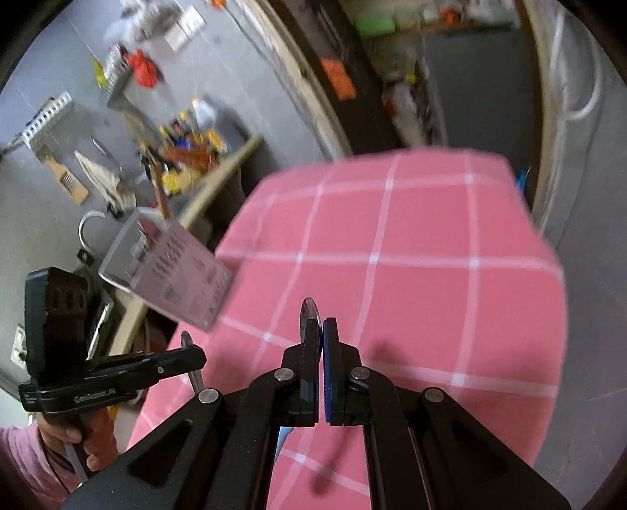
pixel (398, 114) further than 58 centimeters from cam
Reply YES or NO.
YES
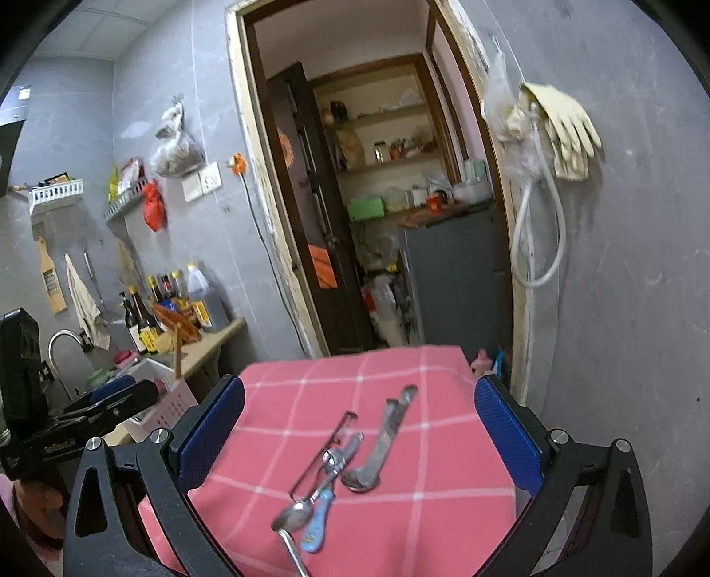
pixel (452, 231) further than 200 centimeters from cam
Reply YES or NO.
NO
